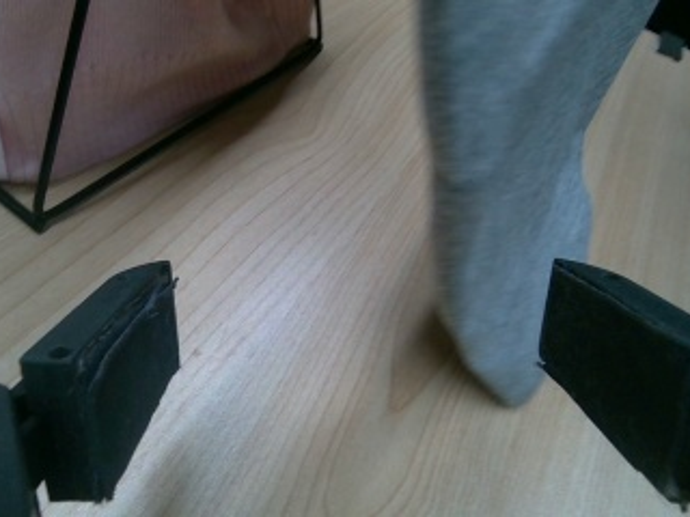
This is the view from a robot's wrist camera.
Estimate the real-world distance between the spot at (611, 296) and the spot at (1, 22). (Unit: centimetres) Somewhere around 16.0 centimetres.
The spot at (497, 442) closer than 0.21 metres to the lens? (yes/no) yes
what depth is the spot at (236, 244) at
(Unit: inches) The spot at (236, 244) sits about 7.1 inches away.
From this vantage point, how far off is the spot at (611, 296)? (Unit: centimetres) That's 8.3 centimetres.
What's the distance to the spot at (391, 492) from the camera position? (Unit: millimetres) 144 millimetres.
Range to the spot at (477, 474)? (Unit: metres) 0.155 metres, roughly.
